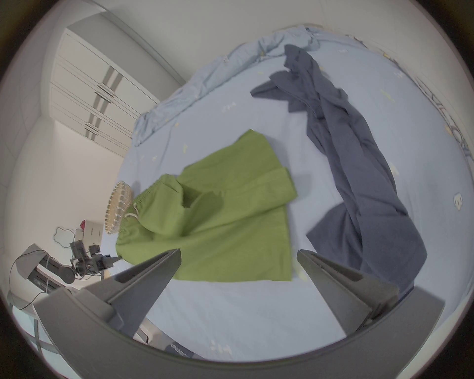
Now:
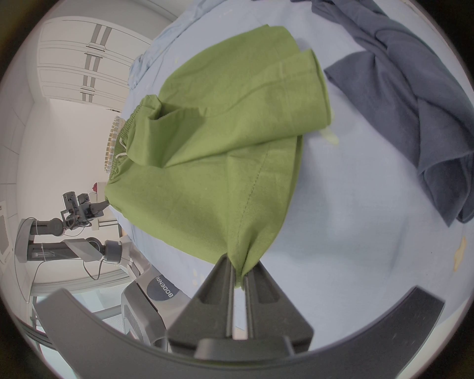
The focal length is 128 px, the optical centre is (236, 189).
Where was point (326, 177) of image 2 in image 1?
[301, 296]
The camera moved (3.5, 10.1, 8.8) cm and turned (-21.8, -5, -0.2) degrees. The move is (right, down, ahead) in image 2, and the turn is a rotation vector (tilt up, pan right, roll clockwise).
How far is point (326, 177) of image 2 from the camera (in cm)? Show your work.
In image 1: (301, 296)
Lens distortion: too large to triangulate
Depth ~ 8.6 cm
